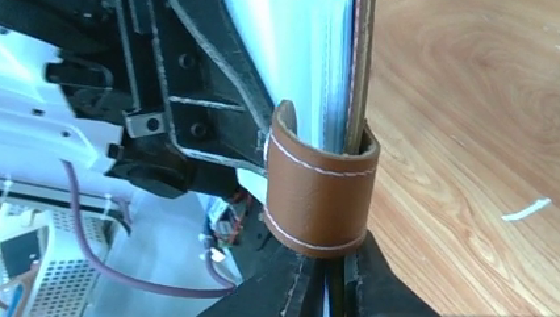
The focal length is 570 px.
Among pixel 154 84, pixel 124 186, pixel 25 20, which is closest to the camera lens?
pixel 154 84

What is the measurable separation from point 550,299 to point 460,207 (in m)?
0.088

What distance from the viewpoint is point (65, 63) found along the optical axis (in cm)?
36.1

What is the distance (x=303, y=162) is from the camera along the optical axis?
0.113 meters

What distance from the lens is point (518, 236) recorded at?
0.317m

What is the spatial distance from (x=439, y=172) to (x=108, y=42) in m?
0.226

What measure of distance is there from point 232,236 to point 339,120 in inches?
19.65

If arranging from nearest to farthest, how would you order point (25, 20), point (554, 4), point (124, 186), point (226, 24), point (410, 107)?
point (226, 24) → point (25, 20) → point (554, 4) → point (410, 107) → point (124, 186)

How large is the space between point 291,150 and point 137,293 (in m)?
0.756

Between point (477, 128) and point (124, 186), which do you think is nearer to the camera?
point (477, 128)

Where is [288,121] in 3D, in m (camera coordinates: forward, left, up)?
(0.123, -0.002, 0.008)

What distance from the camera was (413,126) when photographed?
0.418 meters

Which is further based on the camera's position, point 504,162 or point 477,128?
point 477,128

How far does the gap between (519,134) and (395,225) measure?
0.390 feet

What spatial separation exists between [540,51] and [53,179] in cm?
73.5

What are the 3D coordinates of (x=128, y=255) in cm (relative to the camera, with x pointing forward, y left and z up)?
(88.9, 22.5, -14.7)

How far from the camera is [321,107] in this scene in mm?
123

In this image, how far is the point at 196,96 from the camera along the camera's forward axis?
0.241 m

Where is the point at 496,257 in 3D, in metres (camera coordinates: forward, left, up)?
(0.328, -0.132, -0.060)

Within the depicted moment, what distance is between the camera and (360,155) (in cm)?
11.7

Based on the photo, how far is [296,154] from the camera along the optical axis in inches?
4.48

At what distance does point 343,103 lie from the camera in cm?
12.1

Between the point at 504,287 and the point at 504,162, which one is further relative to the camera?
the point at 504,162
